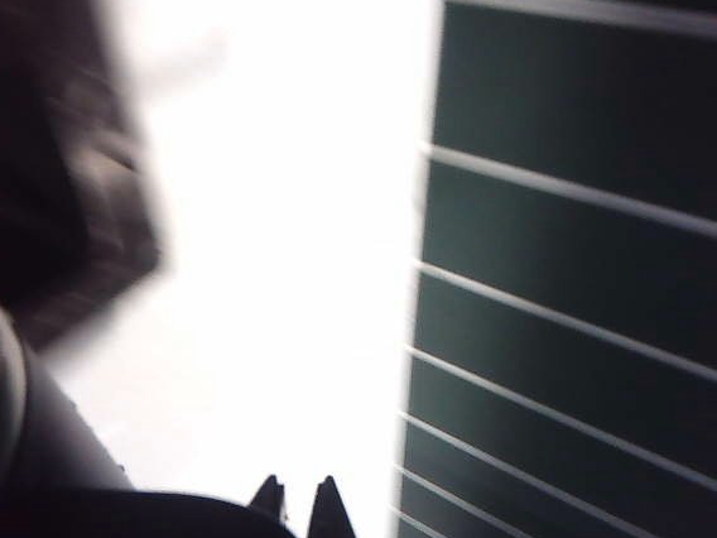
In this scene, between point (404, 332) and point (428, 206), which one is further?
point (404, 332)

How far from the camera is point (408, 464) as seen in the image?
483mm

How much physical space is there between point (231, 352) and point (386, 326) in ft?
0.349

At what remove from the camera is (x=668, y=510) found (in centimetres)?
34.1

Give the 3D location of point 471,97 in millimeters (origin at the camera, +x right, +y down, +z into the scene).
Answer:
(52, -78, 264)

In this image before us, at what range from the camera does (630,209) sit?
0.822 feet

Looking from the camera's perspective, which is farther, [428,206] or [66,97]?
[428,206]

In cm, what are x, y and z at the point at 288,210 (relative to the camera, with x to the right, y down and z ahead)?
(-3.8, -3.2, 30.8)

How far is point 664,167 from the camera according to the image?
0.233m

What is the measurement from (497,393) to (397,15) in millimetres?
235

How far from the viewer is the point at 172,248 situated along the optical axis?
0.800 ft

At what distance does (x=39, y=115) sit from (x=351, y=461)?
0.404 meters

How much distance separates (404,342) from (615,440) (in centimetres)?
14.0

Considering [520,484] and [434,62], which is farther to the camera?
[520,484]

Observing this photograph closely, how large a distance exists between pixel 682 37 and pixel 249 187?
18.6cm

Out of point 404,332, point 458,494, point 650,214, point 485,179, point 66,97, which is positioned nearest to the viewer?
point 66,97

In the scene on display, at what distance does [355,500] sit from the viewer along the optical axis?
0.548 m

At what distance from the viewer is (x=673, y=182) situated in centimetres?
23.4

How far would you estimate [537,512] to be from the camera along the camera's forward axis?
1.369ft

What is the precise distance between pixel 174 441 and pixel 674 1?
0.966 ft

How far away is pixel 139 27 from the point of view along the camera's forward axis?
0.638ft

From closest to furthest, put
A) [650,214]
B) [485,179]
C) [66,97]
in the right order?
[66,97], [650,214], [485,179]

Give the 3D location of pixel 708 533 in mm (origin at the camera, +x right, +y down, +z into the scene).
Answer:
(205, 155, 333)
